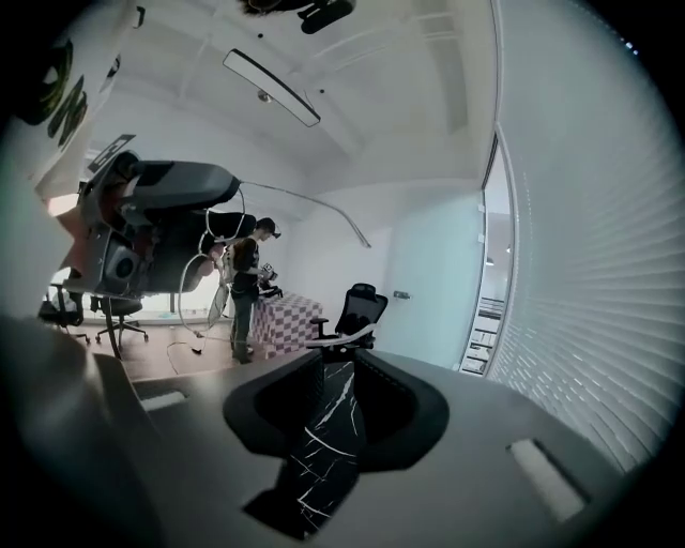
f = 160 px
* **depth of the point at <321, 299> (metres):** 2.7
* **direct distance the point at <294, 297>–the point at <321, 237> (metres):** 1.2
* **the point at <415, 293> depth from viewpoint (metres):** 1.8
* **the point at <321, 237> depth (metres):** 2.8
